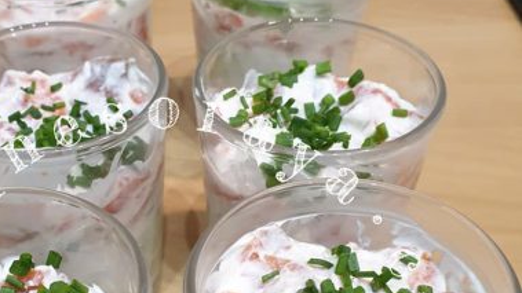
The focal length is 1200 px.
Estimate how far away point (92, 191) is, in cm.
32.2
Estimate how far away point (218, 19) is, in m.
0.398
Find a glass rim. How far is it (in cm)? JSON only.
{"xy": [327, 154], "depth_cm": 30.9}
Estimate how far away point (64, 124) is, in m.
0.335
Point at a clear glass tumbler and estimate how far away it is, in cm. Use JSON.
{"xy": [62, 161], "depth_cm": 31.4}
